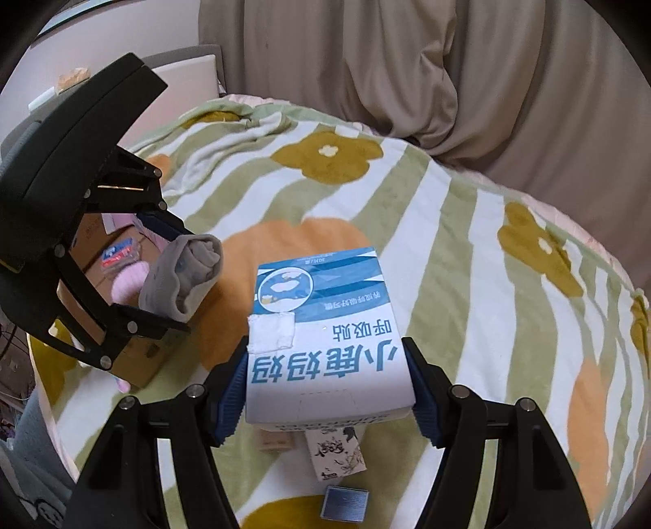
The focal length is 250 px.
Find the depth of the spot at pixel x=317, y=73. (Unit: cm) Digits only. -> 68.7
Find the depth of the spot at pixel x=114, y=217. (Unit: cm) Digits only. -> 34.4
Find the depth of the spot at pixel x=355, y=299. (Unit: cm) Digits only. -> 10.6
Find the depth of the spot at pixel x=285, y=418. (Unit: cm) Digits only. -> 7.4
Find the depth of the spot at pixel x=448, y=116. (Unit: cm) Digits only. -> 54.3
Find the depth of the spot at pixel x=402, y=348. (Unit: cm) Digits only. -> 8.6
